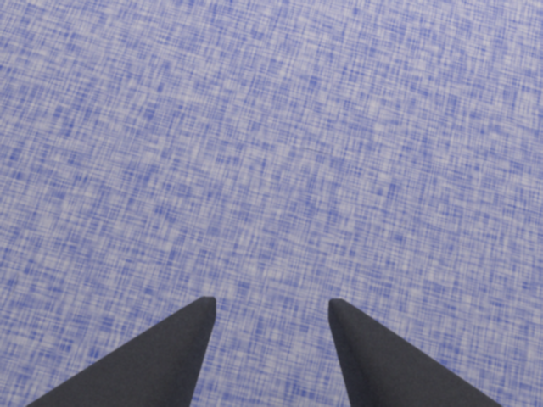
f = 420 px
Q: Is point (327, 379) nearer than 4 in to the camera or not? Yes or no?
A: No.
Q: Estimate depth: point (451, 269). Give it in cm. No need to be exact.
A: 22 cm.
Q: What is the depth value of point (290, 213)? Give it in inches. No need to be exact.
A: 9 in.
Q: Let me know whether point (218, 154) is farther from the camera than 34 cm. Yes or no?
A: No.
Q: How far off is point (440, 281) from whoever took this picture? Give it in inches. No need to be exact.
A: 9 in.
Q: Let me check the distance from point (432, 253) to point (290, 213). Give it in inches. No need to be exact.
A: 3 in.
